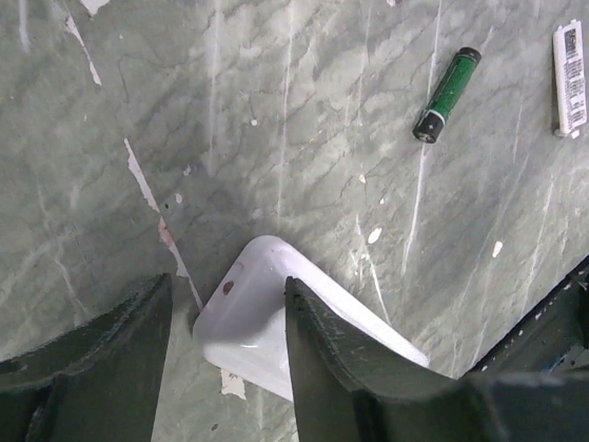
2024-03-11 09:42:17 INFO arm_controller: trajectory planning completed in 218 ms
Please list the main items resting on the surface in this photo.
There is a glossy white plastic object, a small cylinder and a white strip with black markings.
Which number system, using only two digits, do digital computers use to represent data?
Binary
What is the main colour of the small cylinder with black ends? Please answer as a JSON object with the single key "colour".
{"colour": "green"}
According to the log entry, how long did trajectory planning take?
Trajectory planning took 218 ms.
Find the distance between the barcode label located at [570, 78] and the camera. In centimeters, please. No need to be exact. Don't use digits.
twenty-six centimetres
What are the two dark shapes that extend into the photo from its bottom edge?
The gripper's fingers
